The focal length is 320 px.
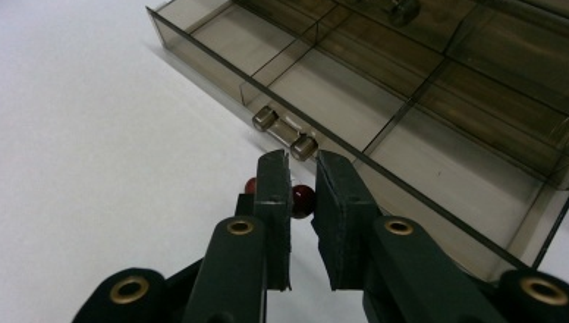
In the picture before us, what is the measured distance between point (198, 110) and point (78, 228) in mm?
85

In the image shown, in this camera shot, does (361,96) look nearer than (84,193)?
No

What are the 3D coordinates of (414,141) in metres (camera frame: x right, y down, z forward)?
(0.069, -0.011, 0.172)

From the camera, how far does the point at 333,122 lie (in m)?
0.178

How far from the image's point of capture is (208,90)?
0.190m

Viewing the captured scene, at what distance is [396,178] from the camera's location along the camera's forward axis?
12.6cm

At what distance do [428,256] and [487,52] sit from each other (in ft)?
0.383

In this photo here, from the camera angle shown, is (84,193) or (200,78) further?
(200,78)

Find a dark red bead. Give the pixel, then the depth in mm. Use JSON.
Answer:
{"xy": [301, 197], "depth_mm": 91}

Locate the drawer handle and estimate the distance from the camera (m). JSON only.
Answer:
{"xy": [283, 131], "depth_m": 0.156}

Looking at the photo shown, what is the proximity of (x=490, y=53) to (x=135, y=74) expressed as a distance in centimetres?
19.2

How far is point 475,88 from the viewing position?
15.2 cm

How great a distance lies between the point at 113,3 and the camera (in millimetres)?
234

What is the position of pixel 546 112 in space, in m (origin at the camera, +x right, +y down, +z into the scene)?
(0.111, -0.021, 0.138)

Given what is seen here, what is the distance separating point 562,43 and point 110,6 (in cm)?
27.0

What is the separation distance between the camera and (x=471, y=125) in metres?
0.167

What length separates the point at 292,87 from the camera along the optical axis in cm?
19.1

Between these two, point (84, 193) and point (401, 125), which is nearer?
point (84, 193)

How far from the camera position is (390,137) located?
173mm
